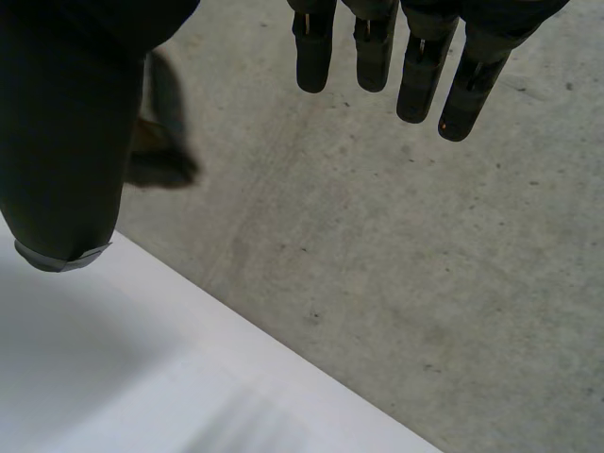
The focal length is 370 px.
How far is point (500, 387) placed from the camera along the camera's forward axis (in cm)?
58.2

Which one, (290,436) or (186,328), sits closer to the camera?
(290,436)

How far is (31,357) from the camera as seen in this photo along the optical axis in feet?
1.18

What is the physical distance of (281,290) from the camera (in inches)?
26.48

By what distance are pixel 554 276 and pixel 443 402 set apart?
0.869 feet

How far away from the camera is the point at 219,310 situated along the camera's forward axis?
0.66 meters

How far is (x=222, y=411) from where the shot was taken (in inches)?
16.61

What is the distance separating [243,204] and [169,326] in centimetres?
25.6

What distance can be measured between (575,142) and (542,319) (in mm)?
275

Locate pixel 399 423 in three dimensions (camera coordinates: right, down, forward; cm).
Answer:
(16.9, 33.4, 61.7)

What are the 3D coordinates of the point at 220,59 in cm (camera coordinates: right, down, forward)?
(-14.8, -31.0, 70.1)

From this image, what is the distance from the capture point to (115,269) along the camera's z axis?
0.61 meters

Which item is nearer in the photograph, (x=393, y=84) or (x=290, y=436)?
(x=290, y=436)

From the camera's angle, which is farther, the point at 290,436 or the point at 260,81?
the point at 260,81

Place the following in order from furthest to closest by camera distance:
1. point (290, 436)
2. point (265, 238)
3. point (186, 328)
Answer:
point (265, 238) > point (186, 328) > point (290, 436)

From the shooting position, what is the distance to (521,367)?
57.5 cm

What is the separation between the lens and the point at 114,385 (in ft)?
1.24

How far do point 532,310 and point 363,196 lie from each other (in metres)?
0.32

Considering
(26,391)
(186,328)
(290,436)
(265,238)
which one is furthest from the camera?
(265,238)

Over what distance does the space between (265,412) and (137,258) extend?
0.39 meters

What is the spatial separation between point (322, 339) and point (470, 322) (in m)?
0.25

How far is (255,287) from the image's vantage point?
2.248 feet

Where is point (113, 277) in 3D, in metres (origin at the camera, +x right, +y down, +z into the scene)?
(-0.290, 0.085, 0.580)
